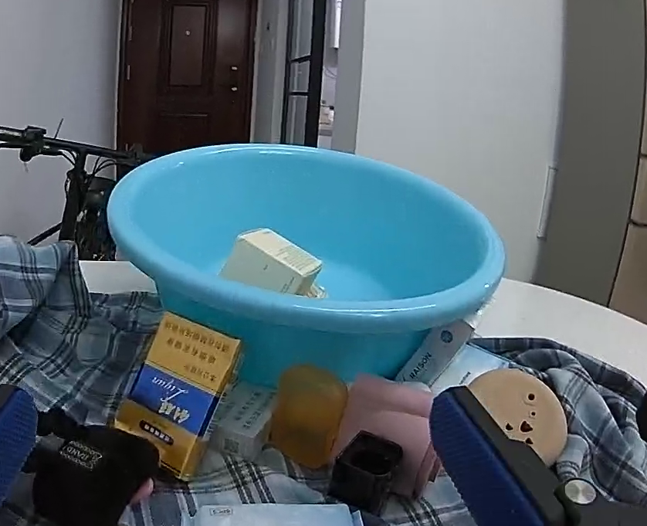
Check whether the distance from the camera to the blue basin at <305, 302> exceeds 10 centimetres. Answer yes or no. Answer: Yes
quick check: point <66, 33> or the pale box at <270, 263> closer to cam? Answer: The pale box at <270, 263>
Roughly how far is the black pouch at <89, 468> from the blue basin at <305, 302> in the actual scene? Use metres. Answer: Roughly 0.135 metres
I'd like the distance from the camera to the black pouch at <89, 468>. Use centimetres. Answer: Roughly 19.0 centimetres
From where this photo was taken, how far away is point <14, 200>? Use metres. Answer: Roughly 1.492 metres
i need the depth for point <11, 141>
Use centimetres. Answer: Roughly 83.7 centimetres
